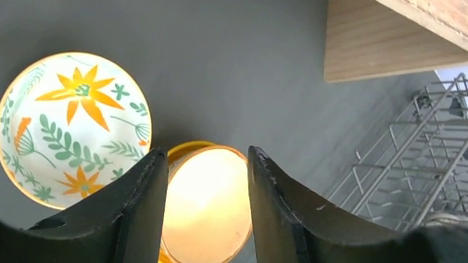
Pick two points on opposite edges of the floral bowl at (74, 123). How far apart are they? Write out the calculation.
Real span ≈ 11.8 cm
Edges: (1, 164), (137, 85)
Span in pixels = √((137 − 1)² + (164 − 85)²) = 157 px
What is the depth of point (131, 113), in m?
0.319
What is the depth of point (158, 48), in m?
0.390
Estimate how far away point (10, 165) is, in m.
0.248
